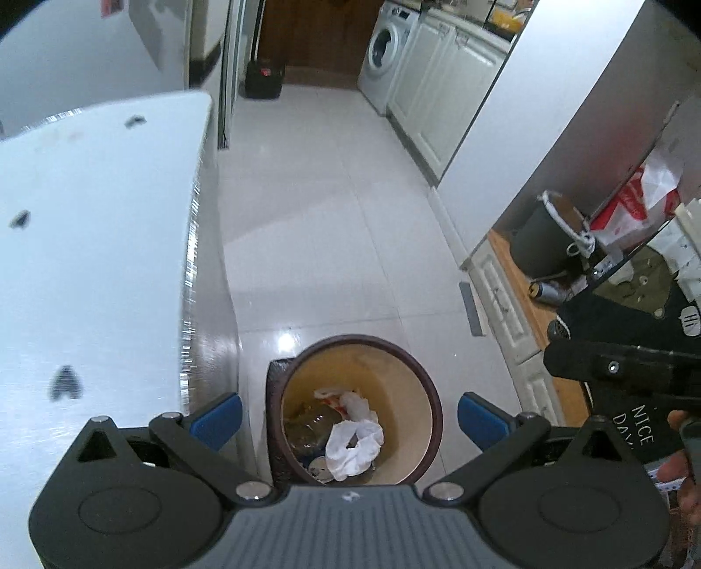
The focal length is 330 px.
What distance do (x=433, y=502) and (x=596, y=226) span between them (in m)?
1.27

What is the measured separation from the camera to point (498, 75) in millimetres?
930

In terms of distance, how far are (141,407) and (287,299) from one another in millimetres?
929

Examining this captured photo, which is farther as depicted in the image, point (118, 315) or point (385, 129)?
point (385, 129)

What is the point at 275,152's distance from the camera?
145.6 cm

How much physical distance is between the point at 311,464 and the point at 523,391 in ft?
3.00

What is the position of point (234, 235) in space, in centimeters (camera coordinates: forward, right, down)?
(114.6, -43.5, -31.5)

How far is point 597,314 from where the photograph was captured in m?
0.83

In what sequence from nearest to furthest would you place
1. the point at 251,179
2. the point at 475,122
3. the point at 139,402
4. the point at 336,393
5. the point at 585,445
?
1. the point at 585,445
2. the point at 139,402
3. the point at 336,393
4. the point at 475,122
5. the point at 251,179

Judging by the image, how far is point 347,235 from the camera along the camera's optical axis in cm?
128.0

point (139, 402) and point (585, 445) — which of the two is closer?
point (585, 445)

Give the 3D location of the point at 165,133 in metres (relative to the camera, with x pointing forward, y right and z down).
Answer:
(0.280, -0.208, -0.209)

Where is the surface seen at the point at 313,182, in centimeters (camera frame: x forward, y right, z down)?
(139.7, -16.8, -62.6)

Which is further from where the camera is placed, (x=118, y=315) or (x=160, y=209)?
(x=160, y=209)

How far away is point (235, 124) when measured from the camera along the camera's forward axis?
1.52 m

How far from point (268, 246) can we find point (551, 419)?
119.0 centimetres

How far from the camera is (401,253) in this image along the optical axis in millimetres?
1307

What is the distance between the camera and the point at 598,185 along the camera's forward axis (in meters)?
0.91

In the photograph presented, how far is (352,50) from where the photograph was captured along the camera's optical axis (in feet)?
6.67

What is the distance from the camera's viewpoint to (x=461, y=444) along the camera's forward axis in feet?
3.21

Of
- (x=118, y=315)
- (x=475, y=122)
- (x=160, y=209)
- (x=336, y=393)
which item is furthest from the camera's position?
(x=475, y=122)

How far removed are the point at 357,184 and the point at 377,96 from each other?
39.67 inches

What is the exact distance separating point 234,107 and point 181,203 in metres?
1.93
